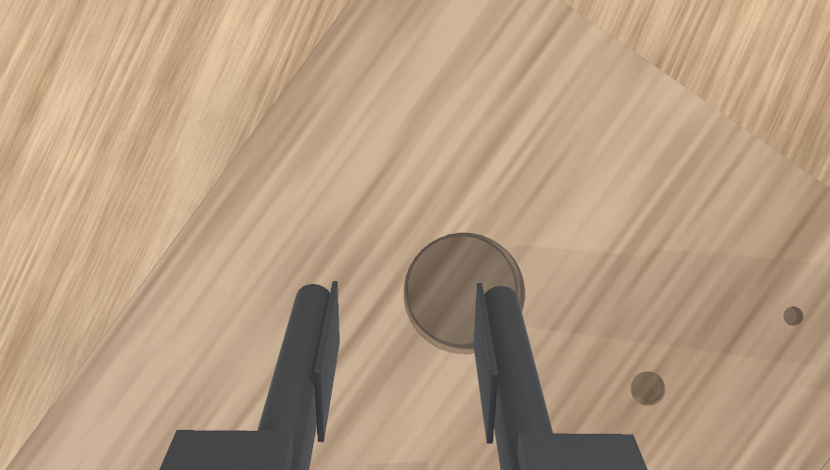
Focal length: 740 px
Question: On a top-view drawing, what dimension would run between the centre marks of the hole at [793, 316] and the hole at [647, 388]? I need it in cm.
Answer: 4cm

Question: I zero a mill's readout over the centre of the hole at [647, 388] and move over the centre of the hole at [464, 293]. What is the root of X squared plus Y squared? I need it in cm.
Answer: 5cm

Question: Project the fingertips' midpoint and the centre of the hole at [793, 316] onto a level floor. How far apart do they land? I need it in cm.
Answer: 10cm

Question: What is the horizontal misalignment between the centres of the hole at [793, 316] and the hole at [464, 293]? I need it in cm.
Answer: 9cm

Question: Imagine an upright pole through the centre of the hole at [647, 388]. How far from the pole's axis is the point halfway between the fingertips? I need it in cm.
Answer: 7cm

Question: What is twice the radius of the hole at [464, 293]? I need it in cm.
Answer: 3cm

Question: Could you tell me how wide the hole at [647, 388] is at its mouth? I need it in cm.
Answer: 1cm

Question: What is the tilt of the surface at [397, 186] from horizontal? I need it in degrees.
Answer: 0 degrees

